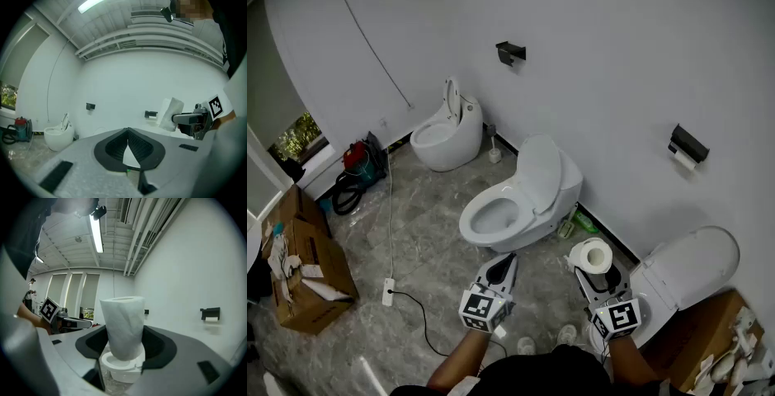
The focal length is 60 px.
The spot at pixel (151, 299) has a depth from the camera of 45.0 inches.
In terms of distance to the camera, between the spot at pixel (151, 290) and the spot at pixel (98, 252) the larger belongs to the spot at pixel (98, 252).
The spot at pixel (158, 272) has a depth from the camera of 38.4 inches.
The distance from the camera to the spot at pixel (134, 263) is 82.0 inches.
From the viewpoint of this photo, the spot at pixel (122, 303) is 2.9 inches away.
